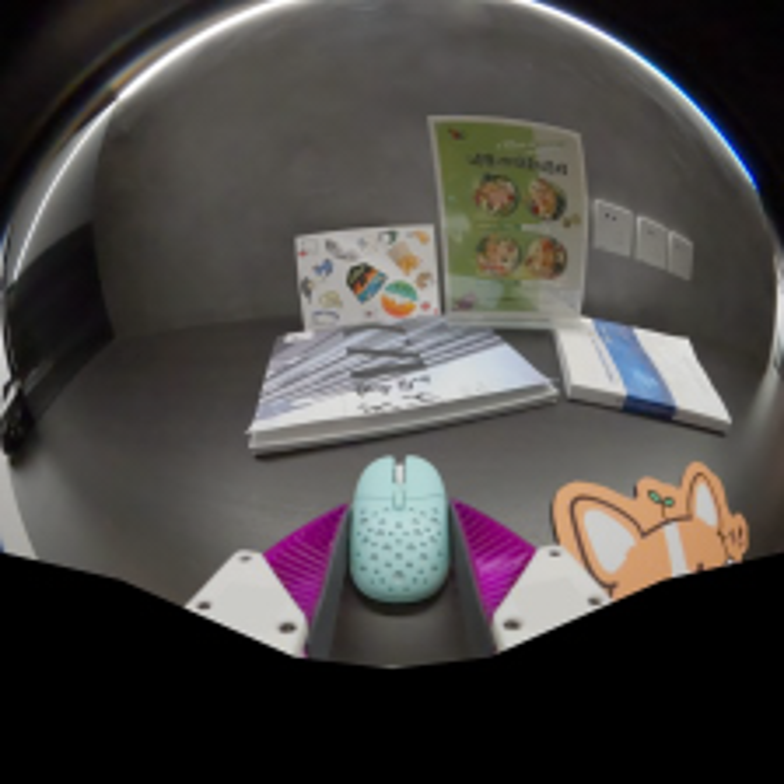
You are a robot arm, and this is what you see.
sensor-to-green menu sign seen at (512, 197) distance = 31.5 cm
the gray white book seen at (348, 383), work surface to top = 2.0 cm
